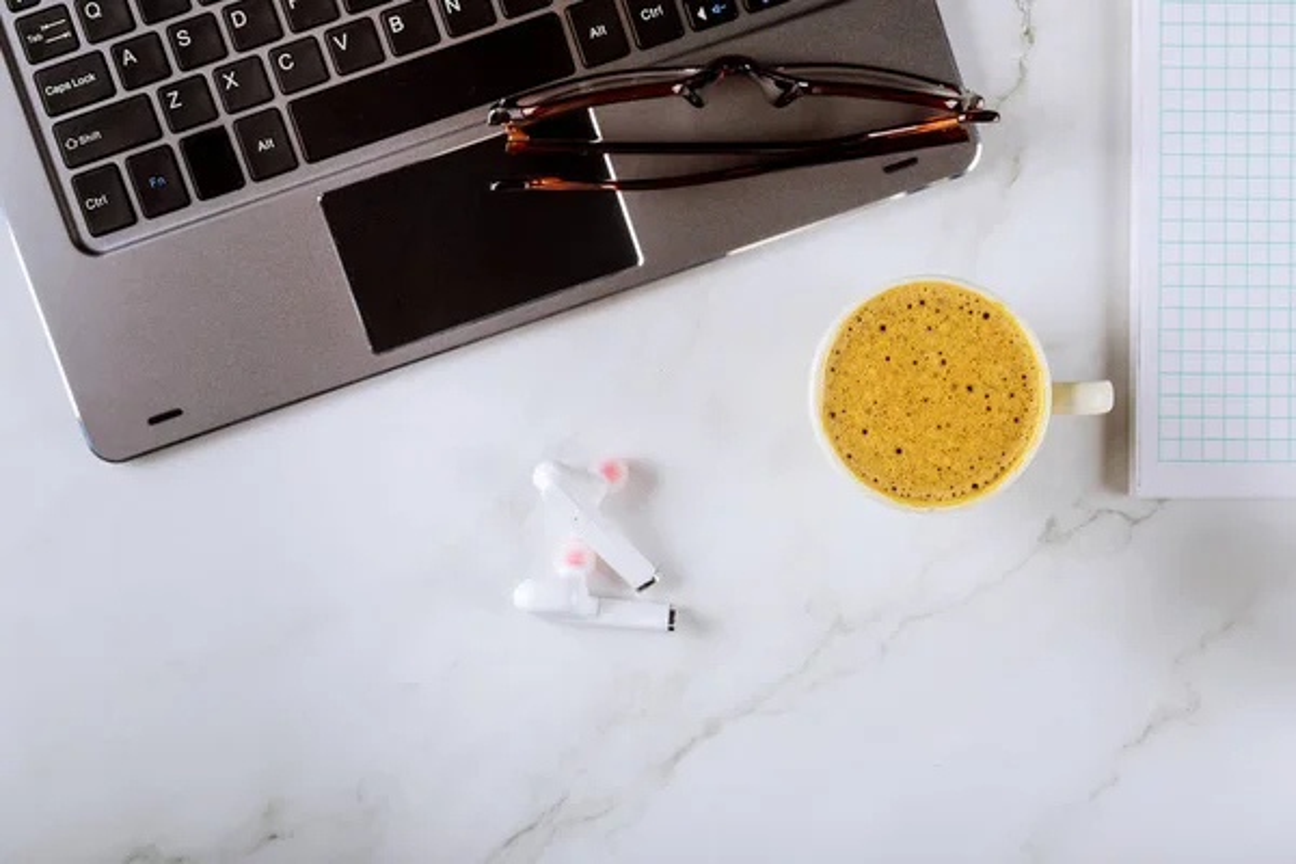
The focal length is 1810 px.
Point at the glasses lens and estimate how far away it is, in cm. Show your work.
Position in the image: (605, 87)
Edge pixels: (517, 100), (698, 70)
Size in the image = sqrt((698 - 517)^2 + (100 - 70)^2) = 183 px
Physical size ≈ 5.5 cm
Depth = focal length * physical size / size in the image = 1810 * 5.5 / 183 = 54.4 cm
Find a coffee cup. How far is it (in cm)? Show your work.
Position in the image: (936, 394)
Edge pixels: (811, 389), (1113, 400)
Size in the image = sqrt((1113 - 811)^2 + (400 - 389)^2) = 302 px
Physical size ≈ 9.1 cm
Depth = focal length * physical size / size in the image = 1810 * 9.1 / 302 = 54.5 cm
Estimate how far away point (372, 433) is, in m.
0.579
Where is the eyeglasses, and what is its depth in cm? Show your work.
Position in the image: (761, 152)
Edge pixels: (489, 122), (994, 113)
Size in the image = sqrt((994 - 489)^2 + (122 - 113)^2) = 505 px
Physical size ≈ 15.3 cm
Depth = focal length * physical size / size in the image = 1810 * 15.3 / 505 = 54.8 cm
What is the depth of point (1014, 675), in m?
0.589
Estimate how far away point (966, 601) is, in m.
0.588
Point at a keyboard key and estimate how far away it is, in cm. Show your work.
Position in the image: (426, 87)
Edge pixels: (299, 132), (567, 42)
Size in the image = sqrt((567 - 299)^2 + (132 - 42)^2) = 283 px
Physical size ≈ 8.5 cm
Depth = focal length * physical size / size in the image = 1810 * 8.5 / 283 = 54.4 cm
